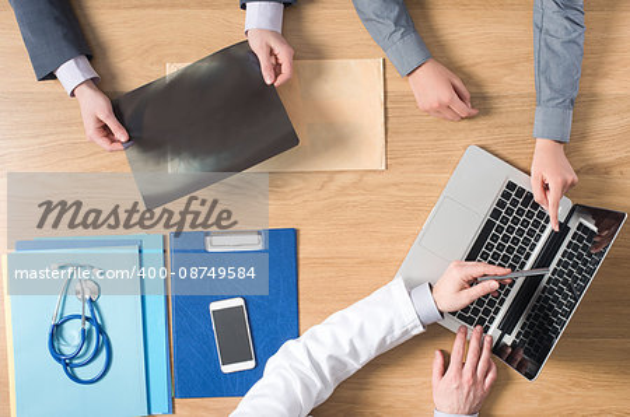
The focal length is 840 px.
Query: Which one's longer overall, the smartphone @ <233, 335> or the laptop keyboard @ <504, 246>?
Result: the laptop keyboard
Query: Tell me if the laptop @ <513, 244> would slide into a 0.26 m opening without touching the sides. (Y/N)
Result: N
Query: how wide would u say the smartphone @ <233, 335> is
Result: 0.06 m
